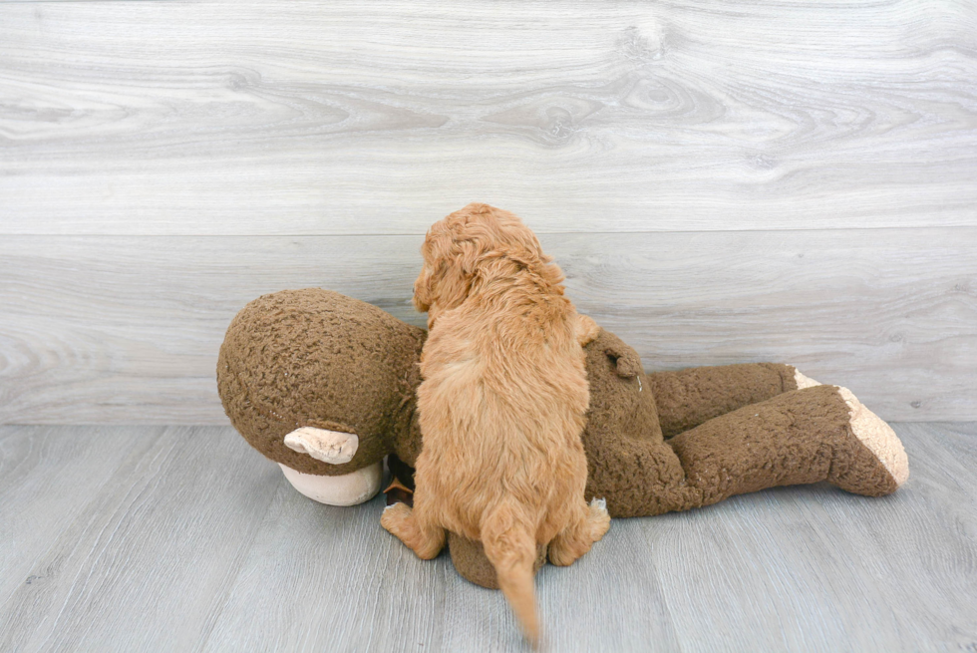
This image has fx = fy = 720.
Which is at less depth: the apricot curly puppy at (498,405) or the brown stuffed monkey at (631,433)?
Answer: The apricot curly puppy
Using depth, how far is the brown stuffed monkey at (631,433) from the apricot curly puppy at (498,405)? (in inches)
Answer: Approx. 6.7 inches
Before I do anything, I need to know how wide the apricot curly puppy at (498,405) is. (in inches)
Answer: Approx. 5.0 inches
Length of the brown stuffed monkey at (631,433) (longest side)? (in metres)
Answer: Approx. 0.596 metres
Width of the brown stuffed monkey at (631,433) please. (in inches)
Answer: Approx. 9.2 inches
